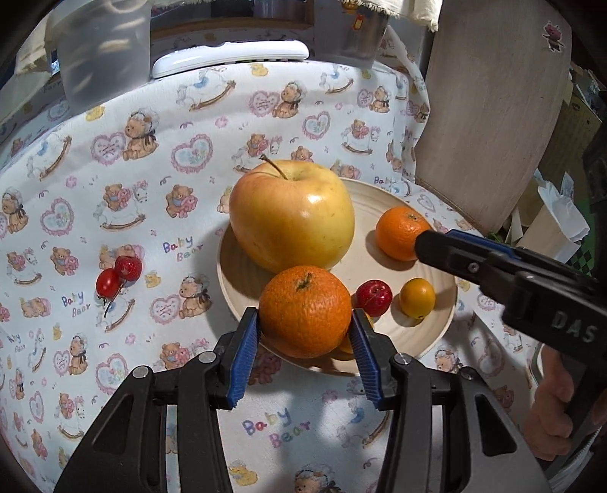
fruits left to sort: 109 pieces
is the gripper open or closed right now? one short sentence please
the gripper is partly open, with its jaws on either side of an orange fruit.
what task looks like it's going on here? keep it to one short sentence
it looks like fruit is being picked up from or placed onto a plate.
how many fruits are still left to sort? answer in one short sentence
there are 109 pieces of fruit left to sort.
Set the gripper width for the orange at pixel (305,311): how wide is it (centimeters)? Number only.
4.5
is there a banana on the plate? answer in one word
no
